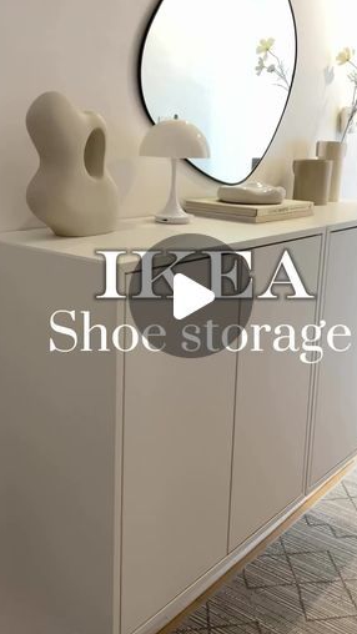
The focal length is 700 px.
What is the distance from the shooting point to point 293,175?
7.63 feet

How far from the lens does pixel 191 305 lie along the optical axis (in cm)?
140

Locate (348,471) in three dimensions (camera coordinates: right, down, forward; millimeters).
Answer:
(661, 597, 2705)

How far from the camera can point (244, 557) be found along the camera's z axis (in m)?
2.21

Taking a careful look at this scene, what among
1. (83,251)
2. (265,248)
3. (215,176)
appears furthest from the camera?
(215,176)

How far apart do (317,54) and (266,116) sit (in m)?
0.41

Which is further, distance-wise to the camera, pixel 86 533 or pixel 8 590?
pixel 8 590

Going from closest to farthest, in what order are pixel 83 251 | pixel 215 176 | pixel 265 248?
1. pixel 83 251
2. pixel 265 248
3. pixel 215 176

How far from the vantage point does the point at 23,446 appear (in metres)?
1.43

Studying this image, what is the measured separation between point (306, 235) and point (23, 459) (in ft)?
2.78

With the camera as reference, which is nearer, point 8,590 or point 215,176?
point 8,590

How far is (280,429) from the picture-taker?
1768 mm

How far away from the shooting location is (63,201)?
53.8 inches

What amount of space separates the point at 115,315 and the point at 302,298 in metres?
0.69

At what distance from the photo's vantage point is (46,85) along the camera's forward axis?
1467 mm

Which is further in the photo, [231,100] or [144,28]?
[231,100]

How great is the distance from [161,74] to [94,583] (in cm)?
119

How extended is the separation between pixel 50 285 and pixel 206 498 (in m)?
0.60

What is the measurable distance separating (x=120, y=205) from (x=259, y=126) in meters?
0.67

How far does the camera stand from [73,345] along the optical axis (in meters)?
1.30

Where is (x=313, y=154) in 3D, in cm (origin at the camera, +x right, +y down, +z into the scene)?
(49, -59, 250)

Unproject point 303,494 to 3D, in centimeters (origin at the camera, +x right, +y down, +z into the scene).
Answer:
(35, 50, 195)

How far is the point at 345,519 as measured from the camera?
241 cm
